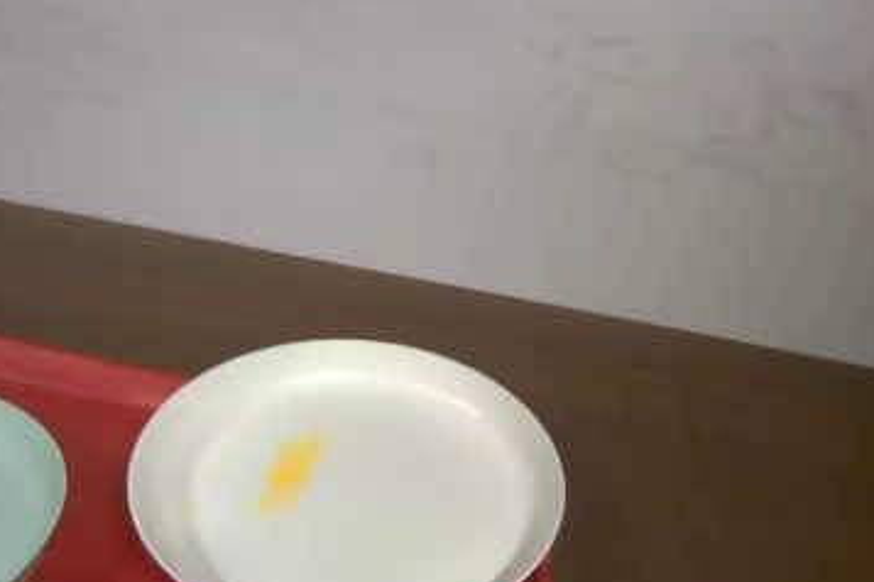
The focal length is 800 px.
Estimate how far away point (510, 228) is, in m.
0.600
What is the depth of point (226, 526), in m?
0.334
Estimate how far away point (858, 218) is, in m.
0.573
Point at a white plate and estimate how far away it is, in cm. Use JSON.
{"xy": [351, 480], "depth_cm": 36.9}
